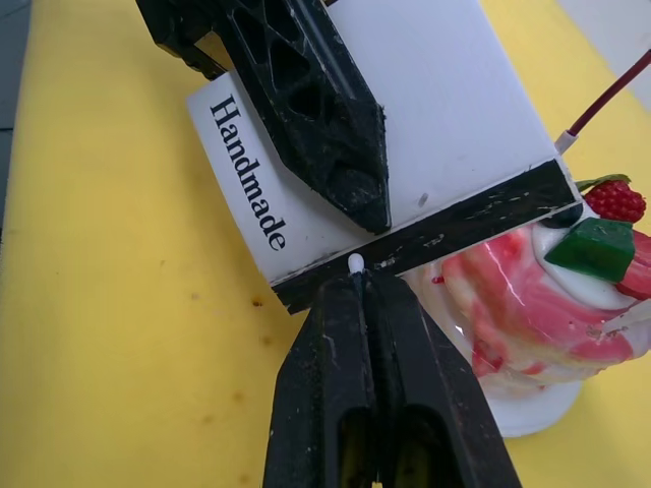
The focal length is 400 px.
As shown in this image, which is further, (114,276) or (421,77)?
(114,276)

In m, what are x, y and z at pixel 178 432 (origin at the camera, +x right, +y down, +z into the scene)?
(-0.053, 0.069, 0.143)

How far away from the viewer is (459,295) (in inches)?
6.10

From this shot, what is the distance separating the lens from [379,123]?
0.327ft

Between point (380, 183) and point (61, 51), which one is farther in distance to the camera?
point (61, 51)

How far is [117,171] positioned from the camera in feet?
0.601

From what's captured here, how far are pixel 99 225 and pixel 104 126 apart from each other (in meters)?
0.055

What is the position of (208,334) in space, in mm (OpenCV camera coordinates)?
(-48, 38, 162)

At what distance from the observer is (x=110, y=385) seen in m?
0.143

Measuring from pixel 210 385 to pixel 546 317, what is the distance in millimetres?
125

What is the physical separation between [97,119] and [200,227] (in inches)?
3.02

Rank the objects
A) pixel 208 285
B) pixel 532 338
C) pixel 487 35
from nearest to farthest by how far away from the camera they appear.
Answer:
pixel 487 35 → pixel 532 338 → pixel 208 285

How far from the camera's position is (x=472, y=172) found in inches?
3.77

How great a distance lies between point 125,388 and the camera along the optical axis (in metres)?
0.144

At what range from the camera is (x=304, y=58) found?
97 millimetres

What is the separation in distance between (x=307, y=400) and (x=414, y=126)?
7.1 cm

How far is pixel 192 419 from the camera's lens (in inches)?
5.76
